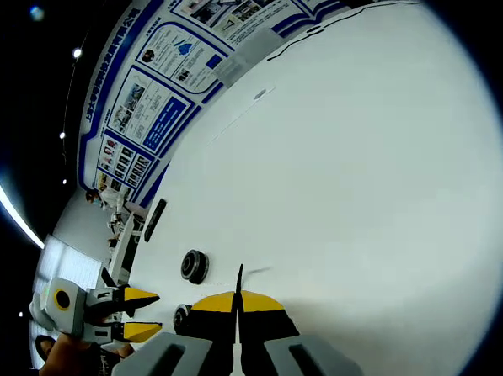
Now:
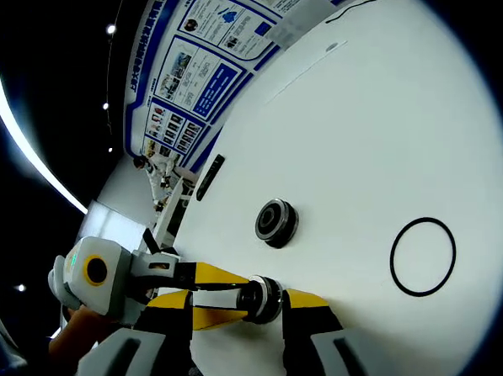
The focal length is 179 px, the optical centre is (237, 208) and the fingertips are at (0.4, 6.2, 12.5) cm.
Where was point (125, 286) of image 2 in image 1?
[83, 313]
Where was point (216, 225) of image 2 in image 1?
[159, 265]
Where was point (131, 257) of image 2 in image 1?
[85, 293]
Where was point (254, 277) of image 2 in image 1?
[181, 305]
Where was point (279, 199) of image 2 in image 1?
[194, 250]
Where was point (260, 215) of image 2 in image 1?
[183, 262]
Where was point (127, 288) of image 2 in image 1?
[85, 315]
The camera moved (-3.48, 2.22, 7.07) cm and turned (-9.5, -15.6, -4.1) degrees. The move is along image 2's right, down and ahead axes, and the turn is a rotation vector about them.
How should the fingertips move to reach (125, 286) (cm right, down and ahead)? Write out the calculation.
Match in image 1: (83, 313)
Lens distortion: too large to triangulate
Estimated depth ≈ 14.2 cm
Right of the camera ≈ -11.4 cm
Down from the camera ≈ 7.9 cm
Offset = (right, down, depth) - fingertips = (-11.4, 7.9, 14.2) - (0.4, 6.2, 12.5) = (-11.8, 1.7, 1.7) cm
Is that point where the fingertips would close? no
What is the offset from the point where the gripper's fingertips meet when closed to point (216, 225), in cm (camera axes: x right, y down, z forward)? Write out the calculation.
Match in image 1: (159, 265)
Lens distortion: too large to triangulate
Estimated depth ≈ 32.8 cm
Right of the camera ≈ -4.0 cm
Down from the camera ≈ 3.2 cm
Offset = (right, down, depth) - fingertips = (-4.0, 3.2, 32.8) - (0.4, 6.2, 12.5) = (-4.4, -3.0, 20.3) cm
Is that point where the fingertips would close? no
